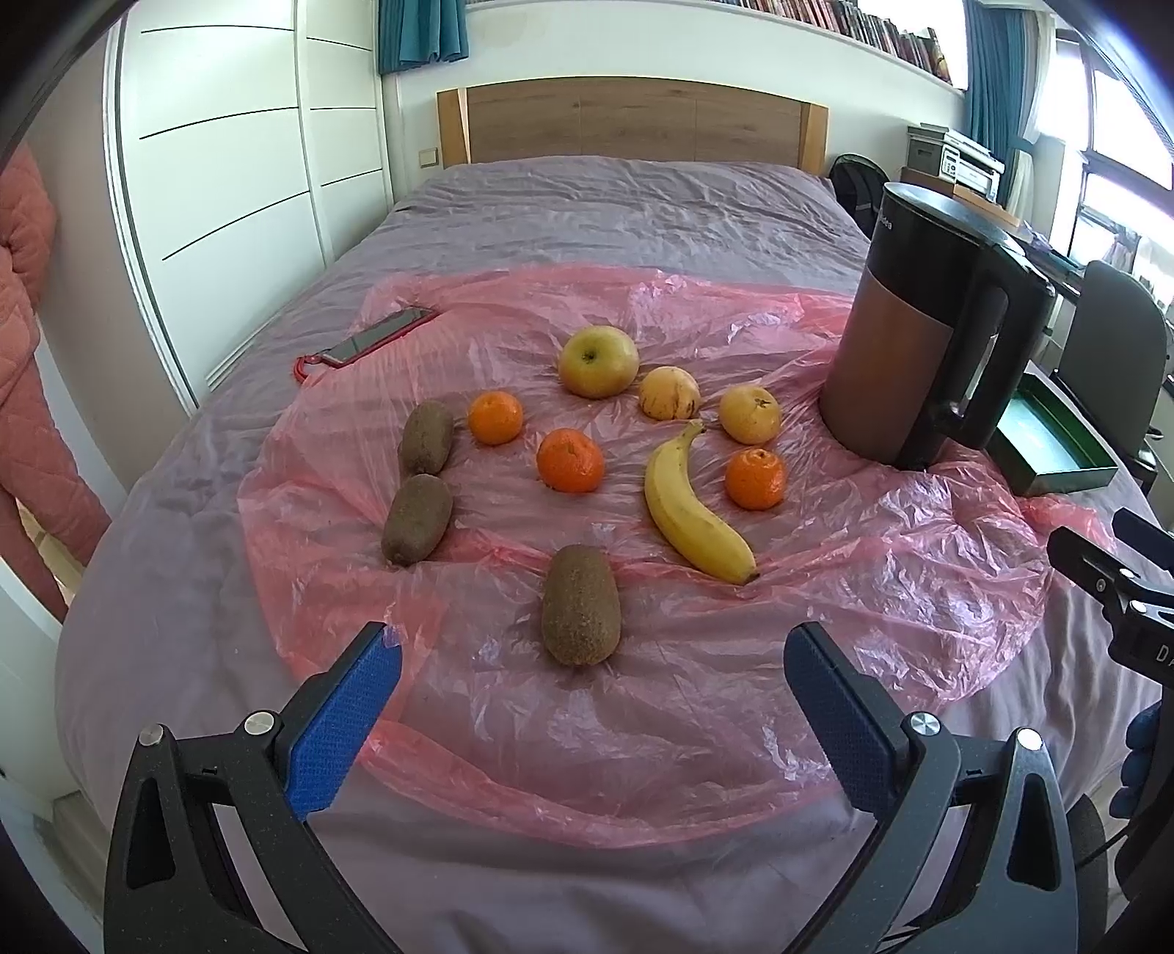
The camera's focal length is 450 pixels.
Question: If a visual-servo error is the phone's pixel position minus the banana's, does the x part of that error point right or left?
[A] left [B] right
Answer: A

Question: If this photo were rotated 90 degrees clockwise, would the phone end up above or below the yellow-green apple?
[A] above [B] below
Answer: A

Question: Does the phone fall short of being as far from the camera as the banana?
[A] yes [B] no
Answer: B

